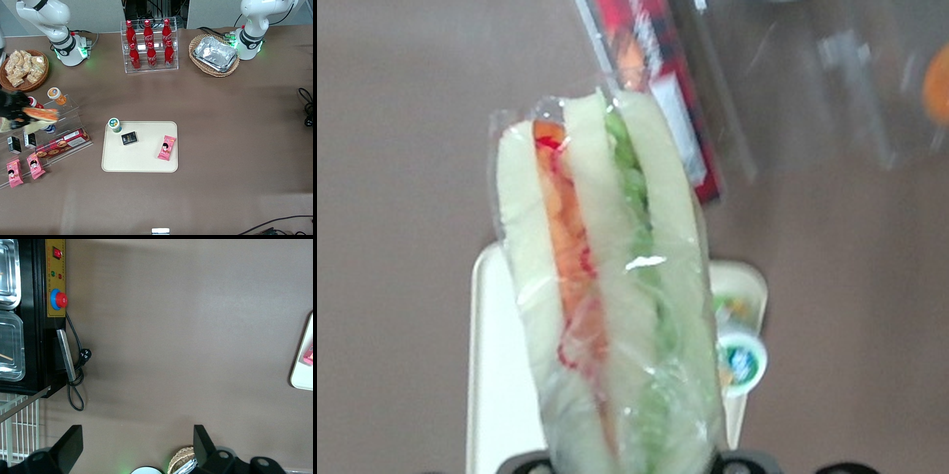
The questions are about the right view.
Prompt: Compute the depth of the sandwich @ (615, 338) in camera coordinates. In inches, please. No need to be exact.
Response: 5 in

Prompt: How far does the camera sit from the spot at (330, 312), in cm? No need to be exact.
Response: 59 cm

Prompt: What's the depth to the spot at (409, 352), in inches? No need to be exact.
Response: 24 in

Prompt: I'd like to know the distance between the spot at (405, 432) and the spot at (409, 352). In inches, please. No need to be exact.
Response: 4 in

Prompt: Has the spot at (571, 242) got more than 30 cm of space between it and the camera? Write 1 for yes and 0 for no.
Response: 0

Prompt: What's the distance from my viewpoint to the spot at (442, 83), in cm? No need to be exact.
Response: 51 cm

